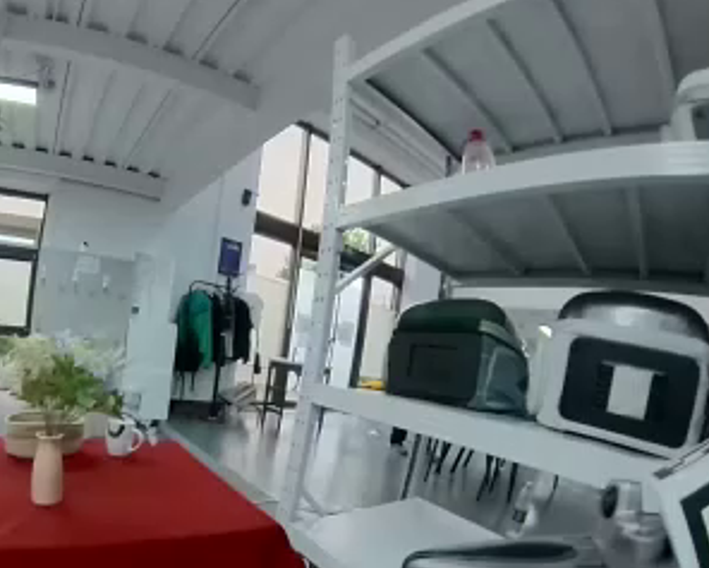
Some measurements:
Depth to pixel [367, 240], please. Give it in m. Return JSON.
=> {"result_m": 6.50}
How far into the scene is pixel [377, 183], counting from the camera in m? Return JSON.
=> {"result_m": 6.82}
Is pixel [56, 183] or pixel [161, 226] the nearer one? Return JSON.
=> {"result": "pixel [56, 183]"}
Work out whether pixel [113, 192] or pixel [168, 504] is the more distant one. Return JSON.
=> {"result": "pixel [113, 192]"}
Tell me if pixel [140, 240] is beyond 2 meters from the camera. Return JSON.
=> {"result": true}
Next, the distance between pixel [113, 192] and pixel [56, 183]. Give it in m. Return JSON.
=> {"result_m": 0.62}
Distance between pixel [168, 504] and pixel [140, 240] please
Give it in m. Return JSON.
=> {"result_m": 3.69}
